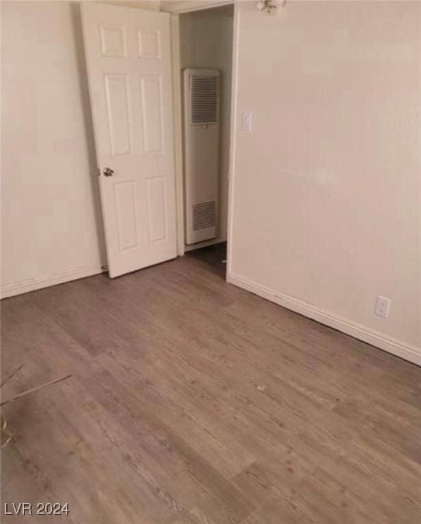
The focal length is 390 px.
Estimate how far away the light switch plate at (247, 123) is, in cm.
280.7
